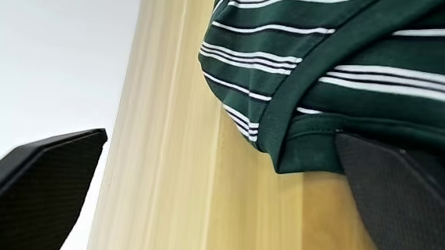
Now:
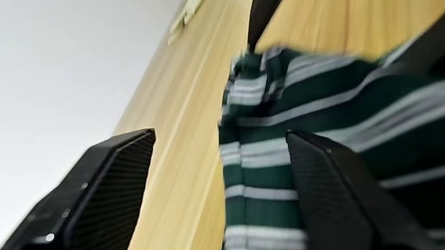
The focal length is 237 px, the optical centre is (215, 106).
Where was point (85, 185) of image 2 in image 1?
on the gripper
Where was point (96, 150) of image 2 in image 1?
on the gripper
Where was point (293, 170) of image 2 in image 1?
on the gripper
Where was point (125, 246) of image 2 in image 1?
on the gripper
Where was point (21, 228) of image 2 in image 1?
on the gripper
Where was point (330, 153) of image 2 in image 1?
on the gripper
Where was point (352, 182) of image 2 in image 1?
on the gripper
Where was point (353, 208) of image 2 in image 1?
on the gripper
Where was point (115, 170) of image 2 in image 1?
on the gripper
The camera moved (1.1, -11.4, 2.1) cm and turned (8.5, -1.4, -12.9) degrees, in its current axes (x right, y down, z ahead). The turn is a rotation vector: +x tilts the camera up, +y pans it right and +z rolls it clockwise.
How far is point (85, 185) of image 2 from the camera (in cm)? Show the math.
In image 1: it moves with the camera, so can't triangulate
Depth ≈ 5.8 cm
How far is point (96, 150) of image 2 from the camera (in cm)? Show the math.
In image 1: it moves with the camera, so can't triangulate
Depth ≈ 7.0 cm
